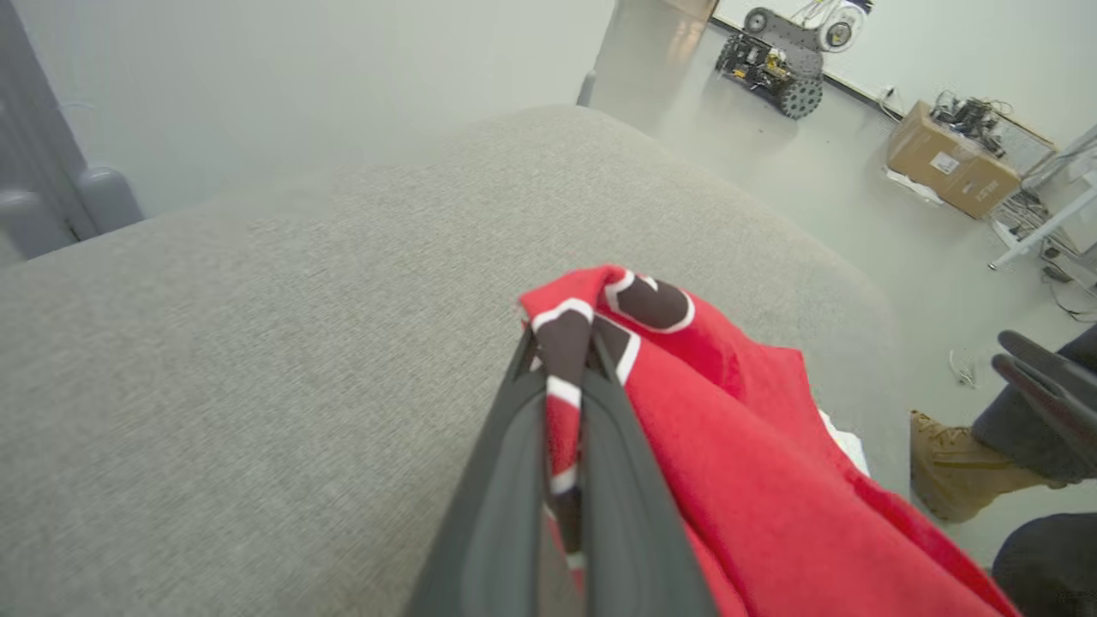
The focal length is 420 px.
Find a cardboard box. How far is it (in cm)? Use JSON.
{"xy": [935, 155], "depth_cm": 193.8}
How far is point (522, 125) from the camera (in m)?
0.458
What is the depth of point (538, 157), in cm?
40.2
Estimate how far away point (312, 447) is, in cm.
16.7
